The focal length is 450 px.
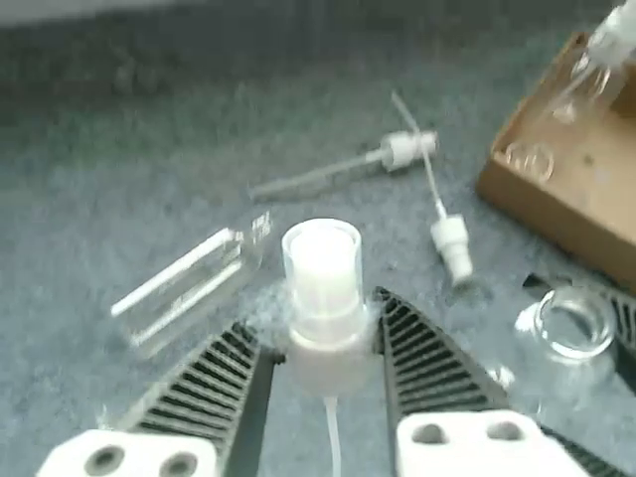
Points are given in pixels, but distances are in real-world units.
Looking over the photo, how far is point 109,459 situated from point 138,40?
40.4 centimetres

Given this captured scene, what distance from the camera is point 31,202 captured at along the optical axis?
0.325 meters

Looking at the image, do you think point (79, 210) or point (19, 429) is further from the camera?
point (79, 210)

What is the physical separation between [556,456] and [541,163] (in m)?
0.326

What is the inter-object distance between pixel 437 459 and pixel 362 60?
0.377 metres

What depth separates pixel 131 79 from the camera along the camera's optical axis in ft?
1.236

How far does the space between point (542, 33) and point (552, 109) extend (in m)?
0.092

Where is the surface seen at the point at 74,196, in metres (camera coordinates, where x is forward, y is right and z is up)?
(0.329, -0.179, 0.032)

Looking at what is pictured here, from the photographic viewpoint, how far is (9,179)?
1.093ft

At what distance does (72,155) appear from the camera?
0.343 meters

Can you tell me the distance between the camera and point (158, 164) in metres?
0.343

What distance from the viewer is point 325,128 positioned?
1.188 feet

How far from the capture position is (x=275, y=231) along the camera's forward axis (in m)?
0.322

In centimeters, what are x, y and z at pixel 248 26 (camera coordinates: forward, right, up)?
(40.4, -6.3, 19.3)

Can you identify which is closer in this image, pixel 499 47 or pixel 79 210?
pixel 79 210

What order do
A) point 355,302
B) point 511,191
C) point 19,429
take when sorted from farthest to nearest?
point 511,191 > point 19,429 > point 355,302

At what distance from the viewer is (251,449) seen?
0.289 ft
